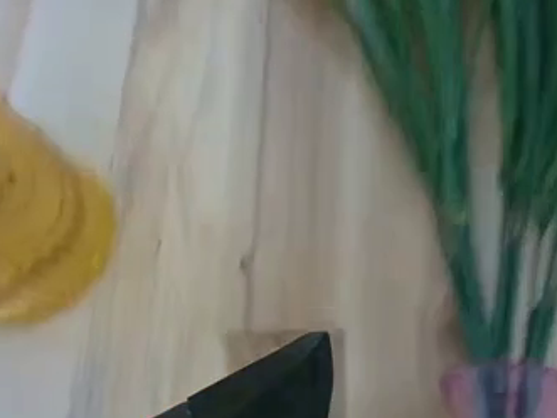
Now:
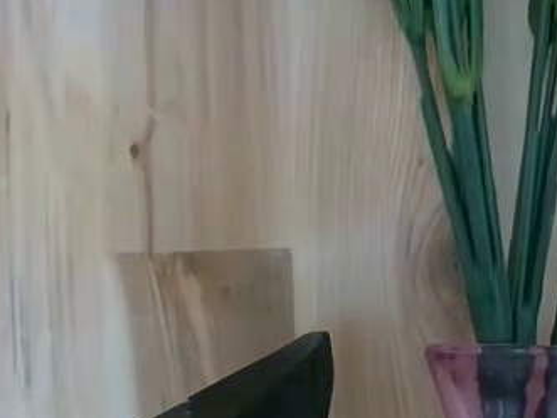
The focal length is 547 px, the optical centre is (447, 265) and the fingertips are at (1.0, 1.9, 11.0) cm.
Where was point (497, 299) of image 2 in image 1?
[484, 342]
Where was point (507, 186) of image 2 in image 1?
[488, 283]
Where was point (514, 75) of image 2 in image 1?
[489, 221]
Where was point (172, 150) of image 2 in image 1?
[268, 264]
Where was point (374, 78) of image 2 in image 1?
[403, 224]
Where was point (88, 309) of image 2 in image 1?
[200, 370]
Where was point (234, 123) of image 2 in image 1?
[310, 248]
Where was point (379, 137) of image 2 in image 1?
[405, 260]
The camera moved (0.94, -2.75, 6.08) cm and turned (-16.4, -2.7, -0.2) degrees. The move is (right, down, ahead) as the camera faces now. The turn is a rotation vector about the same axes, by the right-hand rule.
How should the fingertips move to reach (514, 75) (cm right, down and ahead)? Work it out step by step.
In image 1: (489, 221)
Lens distortion: small, but the shift is too small to rely on once the turn is undone
Depth by eye ~ 12.2 cm
Right of the camera = (x - centre x) * depth / focal length = (514 - 447) * 12.2 / 547 = 1.5 cm
Down from the camera = (y - centre y) * depth / focal length = (75 - 265) * 12.2 / 547 = -4.2 cm
From the fingertips = (right, down, depth) - fingertips = (1.5, -4.2, 12.2) - (1.0, 1.9, 11.0) = (0.5, -6.1, 1.2) cm
Would the fingertips close on that exact spot? no
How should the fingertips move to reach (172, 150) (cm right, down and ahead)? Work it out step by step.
In image 1: (268, 264)
Lens distortion: small
With the camera's turn undone = (268, 264) rotated by (16.4, 2.7, 0.2) degrees = (290, 103)
Parallax in x = 290 - 172 = 118 px
Pixels from centre = 290 - 447 = -157 px
Depth = (focal length * move right - pixels from centre * move ahead) / parallax = (547 * 0.94 - (-157) * 6.08) / 118 = (514.18 - (-954.56)) / 118 = 1468.74 / 118 = 12.4 cm
Right of the camera = (x - centre x) * depth / focal length = (172 - 447) * 12.4 / 547 = -6.2 cm
Down from the camera = (y - centre y) * depth / focal length = (150 - 265) * 12.4 / 547 = -2.6 cm
From the fingertips = (right, down, depth) - fingertips = (-6.2, -2.6, 12.4) - (1.0, 1.9, 11.0) = (-7.2, -4.5, 1.4) cm
Would the fingertips close on that exact spot? no
